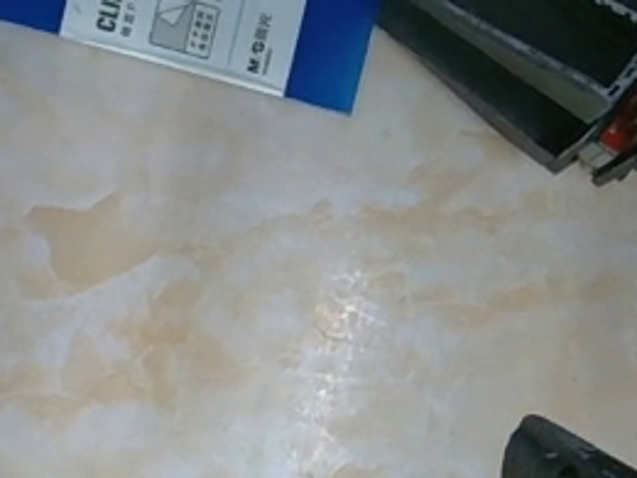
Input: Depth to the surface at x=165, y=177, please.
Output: The surface at x=165, y=177 sits about 0.344 meters away.
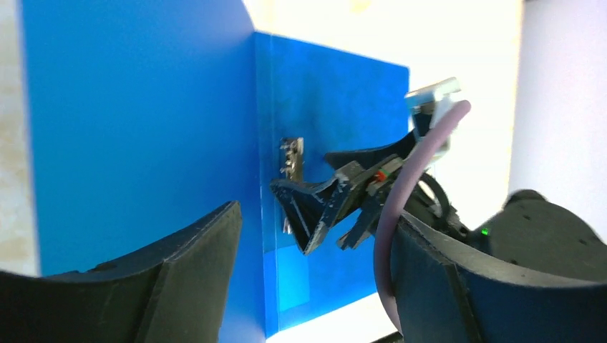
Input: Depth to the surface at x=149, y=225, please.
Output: The surface at x=149, y=225 sits about 0.252 meters away.
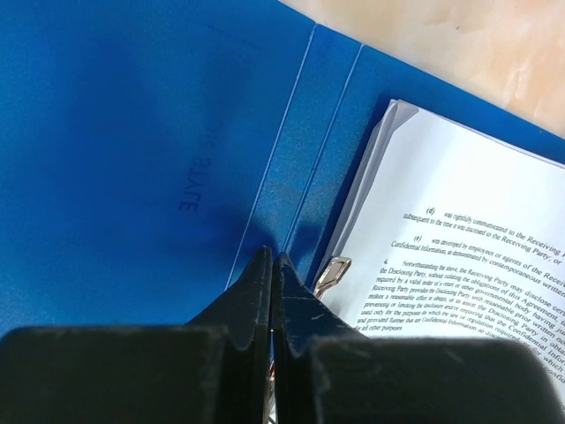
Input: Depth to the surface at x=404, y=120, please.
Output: The surface at x=404, y=120 sits about 0.147 meters away.
